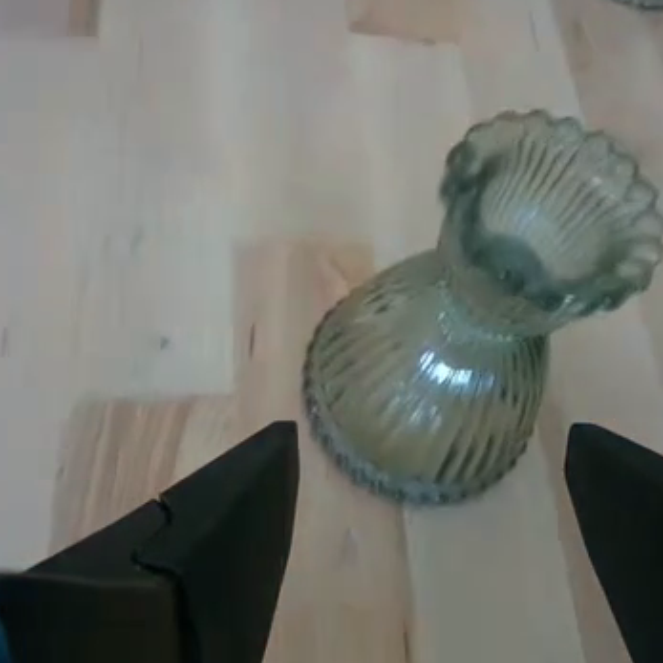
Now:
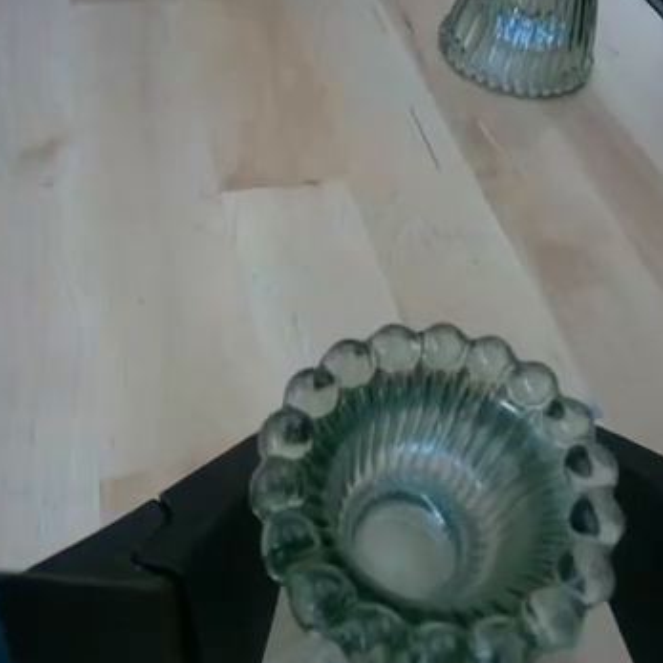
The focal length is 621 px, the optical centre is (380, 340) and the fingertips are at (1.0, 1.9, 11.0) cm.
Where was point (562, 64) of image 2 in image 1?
out of view
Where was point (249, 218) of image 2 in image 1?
[370, 60]
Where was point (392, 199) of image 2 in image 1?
[493, 72]
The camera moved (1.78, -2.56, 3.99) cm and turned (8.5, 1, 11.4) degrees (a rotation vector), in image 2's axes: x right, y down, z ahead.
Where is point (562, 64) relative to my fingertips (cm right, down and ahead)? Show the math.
Match in image 1: out of view, so can't triangulate
Depth ≈ 25.5 cm
Right of the camera ≈ 7.6 cm
Down from the camera ≈ -11.5 cm
Offset = (right, down, depth) - fingertips = (7.6, -11.5, 25.5) - (1.0, 1.9, 11.0) = (6.6, -13.4, 14.5) cm
If I closed now, would that point be between the fingertips? no
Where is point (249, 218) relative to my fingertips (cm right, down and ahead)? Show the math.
Match in image 1: (370, 60)
Lens distortion: small
With the camera's turn undone = (370, 60) rotated by (-8.5, -1, -11.4) degrees = (317, 172)
Shift in x = 317 - 249 = 68 px
Pixels from centre = 317 - 380 = -63 px
Depth = (focal length × move right - pixels from centre × move ahead) / shift = (621 × 1.78 - (-63) × 3.99) / 68 = (1105.38 - (-251.37)) / 68 = 1356.75 / 68 = 20.0 cm
Right of the camera = (x - centre x) × depth / focal length = (249 - 380) × 20.0 / 621 = -4.2 cm
Down from the camera = (y - centre y) × depth / focal length = (218 - 340) × 20.0 / 621 = -3.9 cm
Offset = (right, down, depth) - fingertips = (-4.2, -3.9, 20.0) - (1.0, 1.9, 11.0) = (-5.2, -5.8, 9.0) cm
If I closed now, would that point be between the fingertips? no
